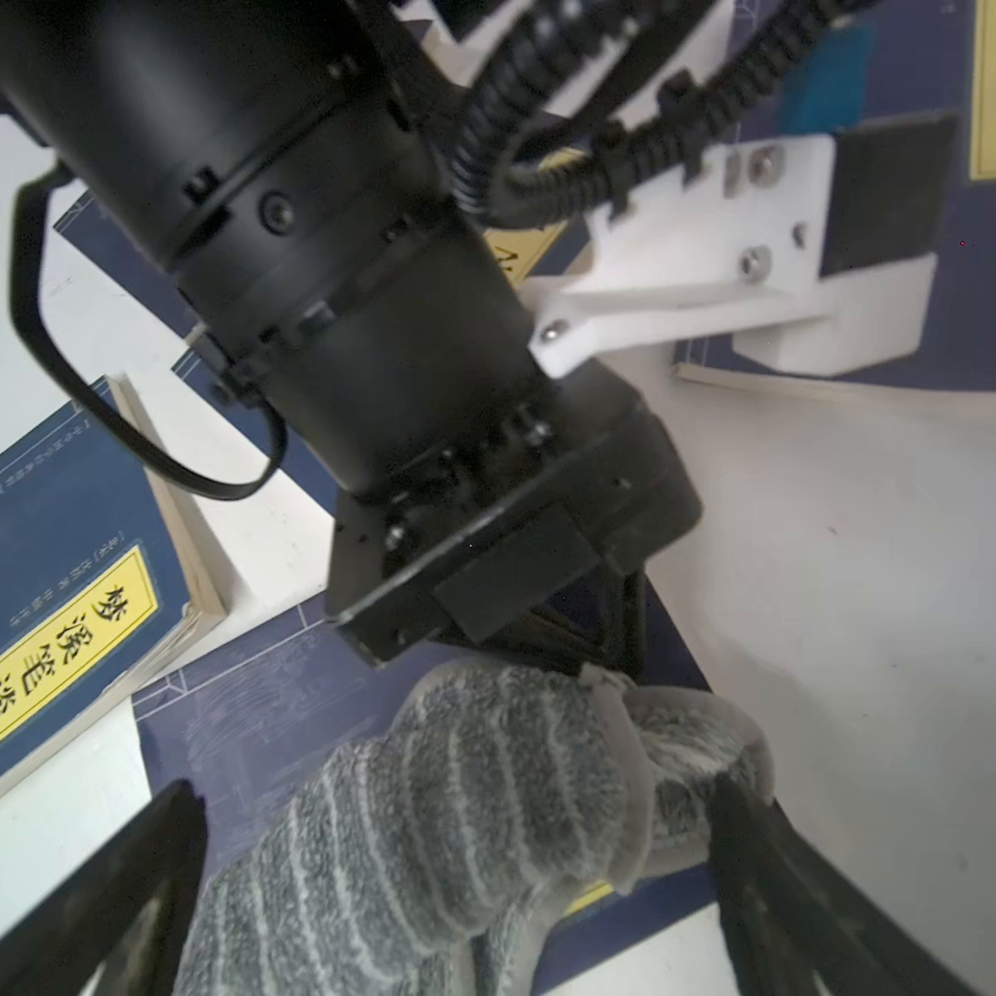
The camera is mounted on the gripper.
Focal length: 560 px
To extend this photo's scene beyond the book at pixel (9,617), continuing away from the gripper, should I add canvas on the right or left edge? left
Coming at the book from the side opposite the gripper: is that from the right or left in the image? left
